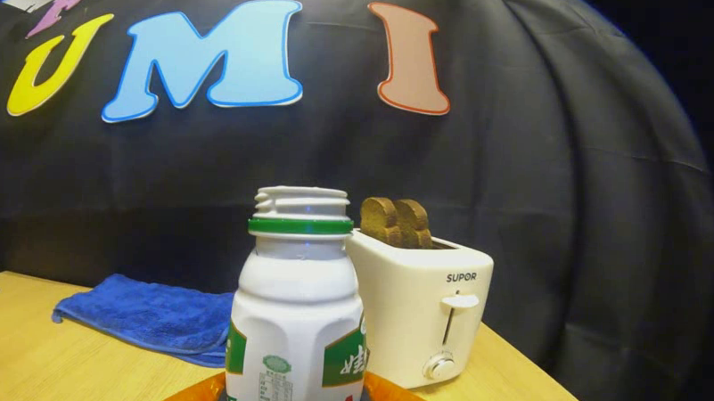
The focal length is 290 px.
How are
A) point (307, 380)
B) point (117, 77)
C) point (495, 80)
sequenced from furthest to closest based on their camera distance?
1. point (495, 80)
2. point (117, 77)
3. point (307, 380)

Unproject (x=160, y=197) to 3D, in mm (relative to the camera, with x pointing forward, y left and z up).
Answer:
(371, 305, 18)

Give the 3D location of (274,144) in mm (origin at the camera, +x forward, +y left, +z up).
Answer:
(412, 120, 99)

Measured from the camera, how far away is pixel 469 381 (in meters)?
0.249

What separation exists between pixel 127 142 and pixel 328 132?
0.336 meters

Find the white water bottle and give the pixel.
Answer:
(296, 349)

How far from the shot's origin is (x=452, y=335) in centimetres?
22.7

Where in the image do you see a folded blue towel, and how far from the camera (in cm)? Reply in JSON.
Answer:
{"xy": [137, 315], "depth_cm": 26.1}

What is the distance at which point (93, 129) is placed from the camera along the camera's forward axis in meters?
0.326

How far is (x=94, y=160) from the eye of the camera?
33.2 cm

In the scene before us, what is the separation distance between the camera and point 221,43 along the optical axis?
380 millimetres

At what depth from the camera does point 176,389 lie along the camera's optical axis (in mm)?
172

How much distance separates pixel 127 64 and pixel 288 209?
543 millimetres

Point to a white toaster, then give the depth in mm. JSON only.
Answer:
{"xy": [422, 306], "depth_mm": 217}

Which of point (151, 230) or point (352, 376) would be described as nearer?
point (352, 376)

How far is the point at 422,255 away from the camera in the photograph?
23.9cm

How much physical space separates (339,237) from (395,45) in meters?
0.531

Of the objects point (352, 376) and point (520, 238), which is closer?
point (352, 376)

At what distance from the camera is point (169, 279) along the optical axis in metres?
0.384

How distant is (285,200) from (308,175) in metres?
0.351
